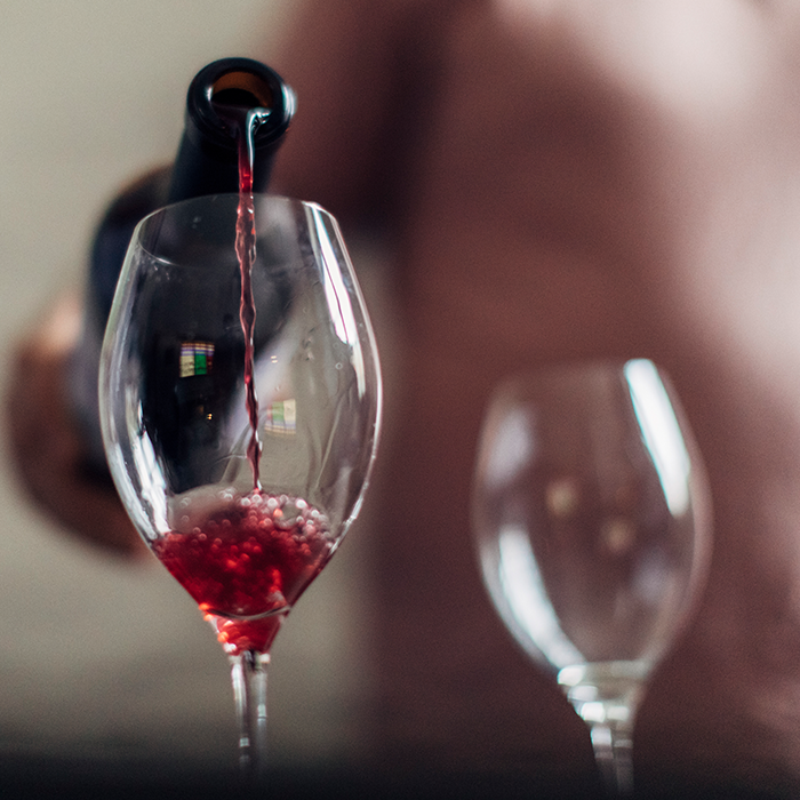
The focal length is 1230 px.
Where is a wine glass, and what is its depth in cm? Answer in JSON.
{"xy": [222, 442], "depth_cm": 38.2}
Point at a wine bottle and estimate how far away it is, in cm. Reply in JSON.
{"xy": [174, 185], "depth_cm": 43.1}
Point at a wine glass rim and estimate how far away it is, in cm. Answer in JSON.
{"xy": [233, 200], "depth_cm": 39.1}
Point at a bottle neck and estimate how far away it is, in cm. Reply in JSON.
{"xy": [226, 125], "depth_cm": 38.0}
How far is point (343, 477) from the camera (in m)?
0.40
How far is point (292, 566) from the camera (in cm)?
40.0
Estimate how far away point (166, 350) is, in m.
0.38
